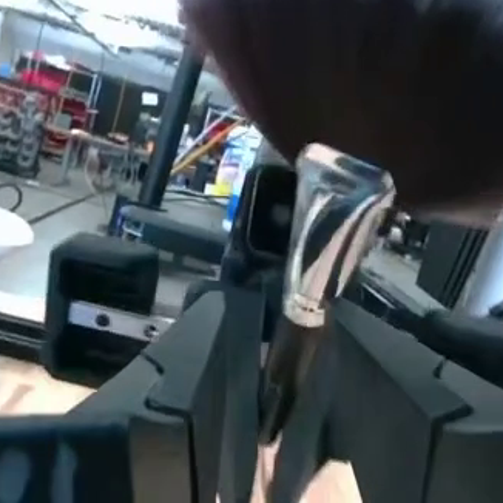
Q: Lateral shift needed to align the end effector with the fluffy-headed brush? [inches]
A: right by 1.0 inches
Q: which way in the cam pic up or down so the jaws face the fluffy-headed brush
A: up
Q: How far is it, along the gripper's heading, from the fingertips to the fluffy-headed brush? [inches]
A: approximately 0.2 inches
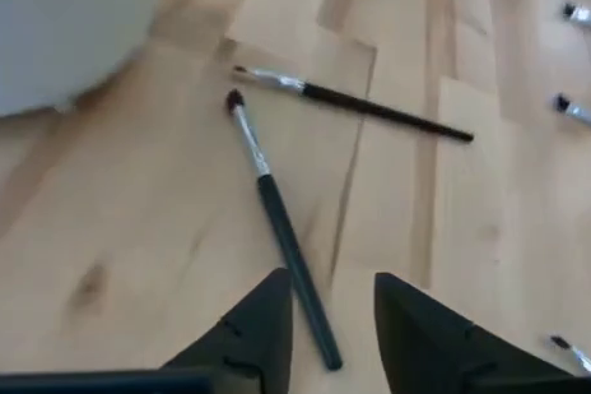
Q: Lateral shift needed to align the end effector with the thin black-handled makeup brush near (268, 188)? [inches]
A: left by 1.0 inches
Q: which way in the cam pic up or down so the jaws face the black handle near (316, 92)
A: up
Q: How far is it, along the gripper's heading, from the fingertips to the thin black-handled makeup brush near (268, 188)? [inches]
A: approximately 2.9 inches
